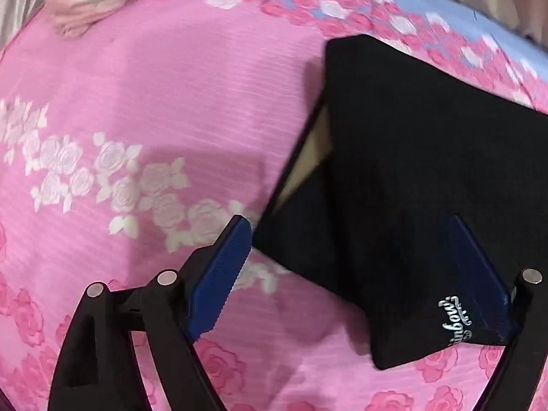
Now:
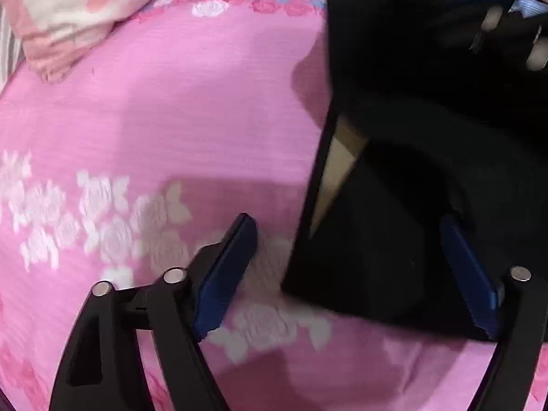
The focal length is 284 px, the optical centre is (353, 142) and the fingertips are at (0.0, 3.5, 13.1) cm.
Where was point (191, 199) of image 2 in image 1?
[190, 171]
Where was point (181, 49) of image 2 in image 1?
[192, 35]
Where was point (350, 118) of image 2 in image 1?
[330, 122]
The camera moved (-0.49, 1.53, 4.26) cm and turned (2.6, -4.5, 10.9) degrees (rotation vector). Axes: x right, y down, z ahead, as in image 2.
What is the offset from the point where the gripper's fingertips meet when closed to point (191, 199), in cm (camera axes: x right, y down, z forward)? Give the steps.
In image 1: (190, 171)
Lens distortion: large, but it has little effect on this depth
With the camera's turn undone = (190, 171) rotated by (-2.6, 4.5, -10.9) degrees = (226, 210)
Disparity in x = 226 − 191 = 35 px
Pixels from centre = 226 − 353 = -127 px
Depth = (focal length × move right − pixels from centre × move ahead) ÷ disparity = (284 × (-0.49) − (-127) × 4.26) ÷ 35 = (-139.16 − (-541.02)) ÷ 35 = 401.86 ÷ 35 = 11.5 cm
Right of the camera ≈ -7.6 cm
Down from the camera ≈ 2.7 cm
From the fingertips = (right, down, depth) − fingertips = (-7.6, 2.7, 11.5) − (0.0, 3.5, 13.1) = (-7.6, -0.8, -1.6) cm
Would the fingertips close on that exact spot? no
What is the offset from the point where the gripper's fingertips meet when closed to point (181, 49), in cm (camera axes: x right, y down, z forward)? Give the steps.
In image 1: (192, 35)
Lens distortion: too large to triangulate
Depth by eye ≈ 18.3 cm
Right of the camera ≈ -13.4 cm
Down from the camera ≈ -7.2 cm
From the fingertips = (right, down, depth) − fingertips = (-13.4, -7.2, 18.3) − (0.0, 3.5, 13.1) = (-13.4, -10.7, 5.2) cm
Would the fingertips close on that exact spot? no
